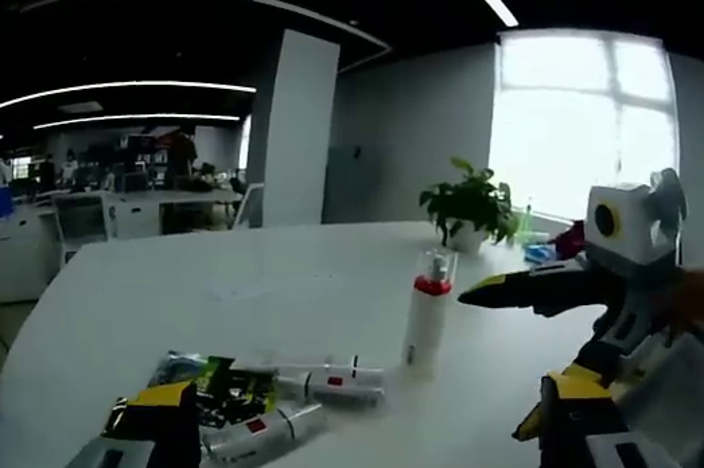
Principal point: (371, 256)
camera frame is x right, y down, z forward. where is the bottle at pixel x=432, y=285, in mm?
(73, 39, 318)
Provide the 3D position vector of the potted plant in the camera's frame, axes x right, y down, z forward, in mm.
(370, -147, 972)
